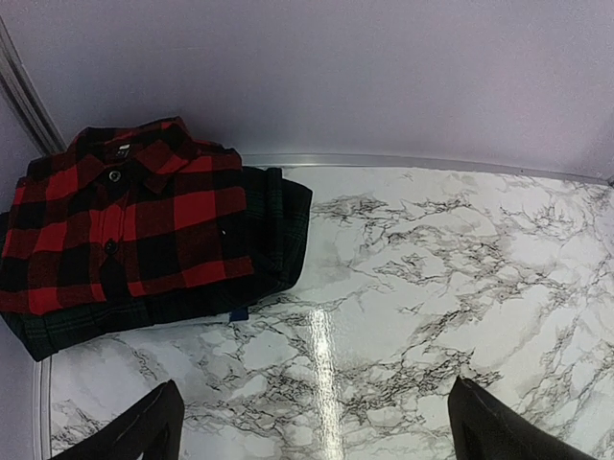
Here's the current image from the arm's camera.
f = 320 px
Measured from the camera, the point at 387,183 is 44.9 centimetres away.
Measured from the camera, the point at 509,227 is 44.5 centimetres away.
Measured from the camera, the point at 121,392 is 28.0 centimetres away.
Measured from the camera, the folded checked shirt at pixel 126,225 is 25.5 centimetres away.
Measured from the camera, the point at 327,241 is 39.4 centimetres away.
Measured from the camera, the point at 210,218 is 26.4 centimetres away.
